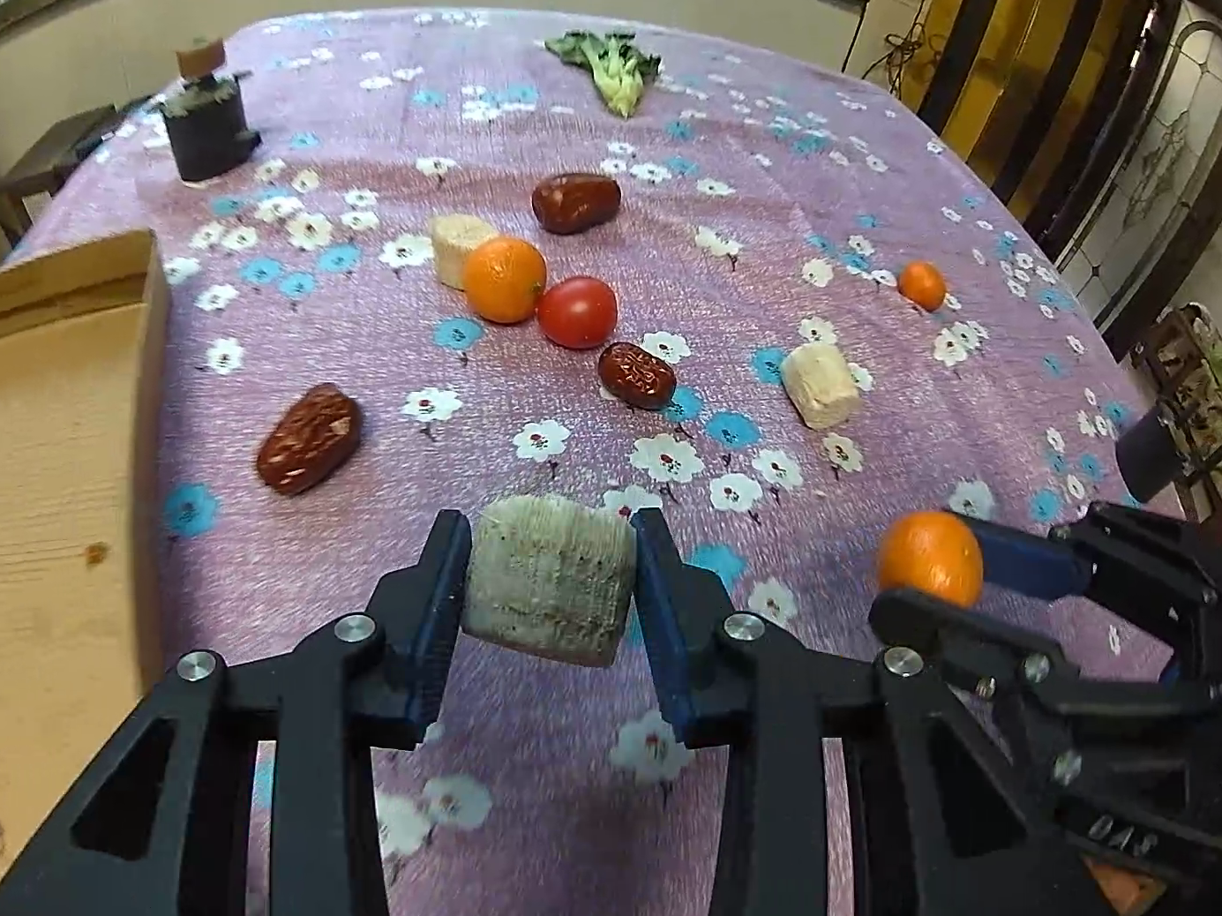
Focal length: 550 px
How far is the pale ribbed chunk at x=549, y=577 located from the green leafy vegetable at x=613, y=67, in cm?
Best guess: 43.2 cm.
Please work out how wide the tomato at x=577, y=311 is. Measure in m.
My estimate is 0.034 m.
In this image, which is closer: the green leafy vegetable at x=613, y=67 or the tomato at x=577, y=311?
It looks like the tomato is nearer.
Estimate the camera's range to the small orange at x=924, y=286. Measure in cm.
I'd say 27.3 cm.
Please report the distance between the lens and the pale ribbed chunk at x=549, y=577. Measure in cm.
The camera is 9.7 cm from the pale ribbed chunk at x=549, y=577.
